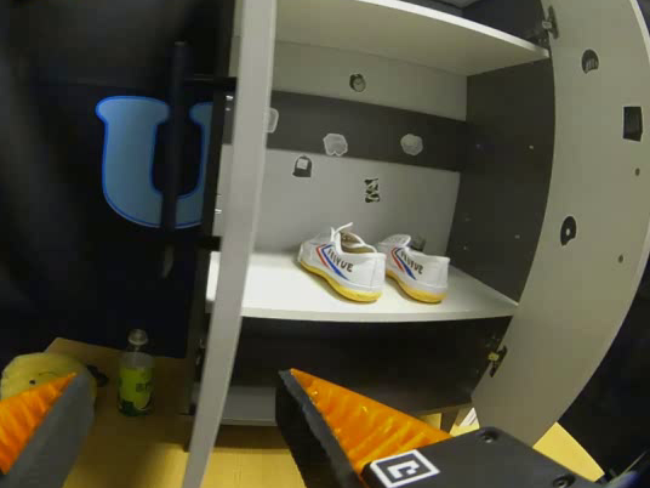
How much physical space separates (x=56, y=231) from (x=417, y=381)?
0.800 m

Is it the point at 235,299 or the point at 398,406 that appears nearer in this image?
the point at 235,299

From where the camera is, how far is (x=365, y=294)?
1.776 feet

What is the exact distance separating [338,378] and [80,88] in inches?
31.94

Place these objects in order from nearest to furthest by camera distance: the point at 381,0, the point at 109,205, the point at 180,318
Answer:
the point at 381,0, the point at 109,205, the point at 180,318

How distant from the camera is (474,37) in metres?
0.512

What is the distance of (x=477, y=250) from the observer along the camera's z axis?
0.734 m

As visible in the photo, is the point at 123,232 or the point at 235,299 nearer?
the point at 235,299

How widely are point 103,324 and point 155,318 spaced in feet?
0.419

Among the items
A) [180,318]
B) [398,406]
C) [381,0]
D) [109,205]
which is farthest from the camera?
[180,318]

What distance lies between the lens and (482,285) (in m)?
0.690

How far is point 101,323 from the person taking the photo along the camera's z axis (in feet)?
2.513

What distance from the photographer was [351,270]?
0.554 meters

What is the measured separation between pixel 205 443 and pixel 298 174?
58.3 centimetres

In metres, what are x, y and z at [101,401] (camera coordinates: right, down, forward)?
(-0.366, 0.343, 0.566)

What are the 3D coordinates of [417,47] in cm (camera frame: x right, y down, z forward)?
(20.0, -37.9, 61.3)

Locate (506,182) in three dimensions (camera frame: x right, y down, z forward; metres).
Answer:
(0.345, -0.108, 0.655)

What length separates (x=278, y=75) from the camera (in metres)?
0.661

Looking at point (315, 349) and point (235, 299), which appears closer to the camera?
point (235, 299)

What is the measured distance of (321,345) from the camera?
2.395 feet

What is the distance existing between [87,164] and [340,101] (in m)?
0.535

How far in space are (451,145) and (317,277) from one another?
43.7 cm

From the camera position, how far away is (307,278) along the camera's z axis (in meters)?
0.613
